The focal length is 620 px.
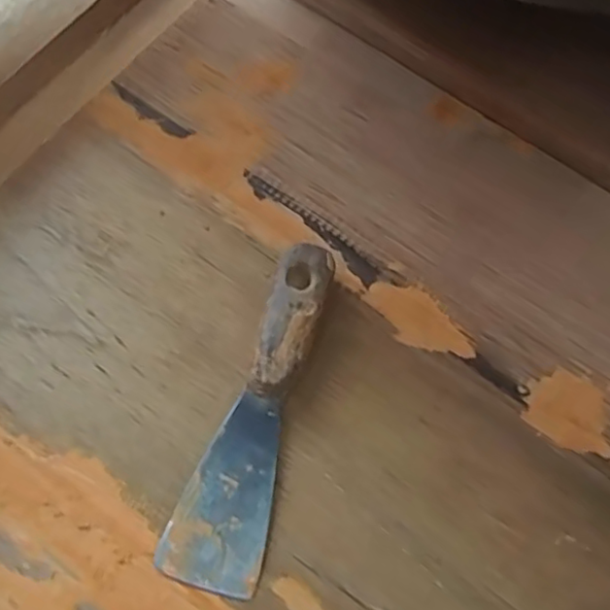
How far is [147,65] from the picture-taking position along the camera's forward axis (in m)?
0.361

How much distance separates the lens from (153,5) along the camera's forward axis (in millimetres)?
383

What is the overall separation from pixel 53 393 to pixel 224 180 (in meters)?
0.146

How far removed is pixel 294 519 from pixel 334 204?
0.165 metres

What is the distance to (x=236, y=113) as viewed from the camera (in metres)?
0.355

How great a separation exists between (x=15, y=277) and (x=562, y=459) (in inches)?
11.38

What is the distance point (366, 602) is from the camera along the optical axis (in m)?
0.281

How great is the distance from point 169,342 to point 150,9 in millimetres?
223

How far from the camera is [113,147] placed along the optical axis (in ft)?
1.107

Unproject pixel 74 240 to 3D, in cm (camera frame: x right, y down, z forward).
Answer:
(-12.4, -3.5, 32.0)

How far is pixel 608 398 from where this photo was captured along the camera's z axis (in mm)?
319

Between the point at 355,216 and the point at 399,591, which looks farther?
the point at 355,216

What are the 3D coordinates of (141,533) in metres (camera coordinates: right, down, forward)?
(-0.075, 0.105, 0.281)

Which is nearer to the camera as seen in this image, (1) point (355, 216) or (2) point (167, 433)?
(2) point (167, 433)

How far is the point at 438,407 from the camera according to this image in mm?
311

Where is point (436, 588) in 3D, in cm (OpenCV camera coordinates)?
(5.8, 12.6, 28.5)

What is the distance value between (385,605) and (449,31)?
1.030 ft

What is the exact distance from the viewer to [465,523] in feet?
0.961

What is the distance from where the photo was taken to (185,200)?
335 mm

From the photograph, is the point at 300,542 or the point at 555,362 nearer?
the point at 300,542

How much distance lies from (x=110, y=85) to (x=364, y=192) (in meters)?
0.163
